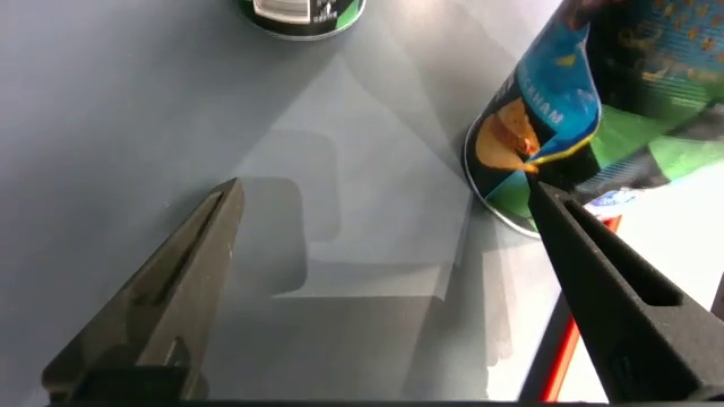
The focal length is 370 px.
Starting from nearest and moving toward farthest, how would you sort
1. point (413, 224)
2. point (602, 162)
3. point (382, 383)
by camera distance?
point (602, 162), point (382, 383), point (413, 224)

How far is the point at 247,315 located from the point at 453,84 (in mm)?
139

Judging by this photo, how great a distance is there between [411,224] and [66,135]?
149 millimetres

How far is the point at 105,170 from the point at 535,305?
0.18 metres

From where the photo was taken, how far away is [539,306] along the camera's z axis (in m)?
0.15

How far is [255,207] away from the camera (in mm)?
151

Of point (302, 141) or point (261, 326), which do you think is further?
point (302, 141)

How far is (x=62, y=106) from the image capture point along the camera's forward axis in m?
0.16

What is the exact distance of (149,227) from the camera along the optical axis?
14.5cm

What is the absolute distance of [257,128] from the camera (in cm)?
16.4

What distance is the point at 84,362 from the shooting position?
2.65 inches

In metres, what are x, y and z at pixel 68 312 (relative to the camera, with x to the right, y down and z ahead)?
(-0.104, 0.036, 0.132)

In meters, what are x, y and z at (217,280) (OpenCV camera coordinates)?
(-0.041, 0.020, 0.107)

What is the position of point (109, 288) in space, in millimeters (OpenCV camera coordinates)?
(-92, 29, 136)

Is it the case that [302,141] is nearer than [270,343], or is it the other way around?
[270,343]

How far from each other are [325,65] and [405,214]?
0.273ft

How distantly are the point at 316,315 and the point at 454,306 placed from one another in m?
0.05

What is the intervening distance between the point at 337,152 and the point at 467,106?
0.07 meters

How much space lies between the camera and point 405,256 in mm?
148

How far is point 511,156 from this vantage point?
0.13 metres

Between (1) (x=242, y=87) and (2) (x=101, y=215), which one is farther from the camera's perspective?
(1) (x=242, y=87)

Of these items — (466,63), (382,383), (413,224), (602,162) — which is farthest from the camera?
(466,63)

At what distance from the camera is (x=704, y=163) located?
0.10 metres
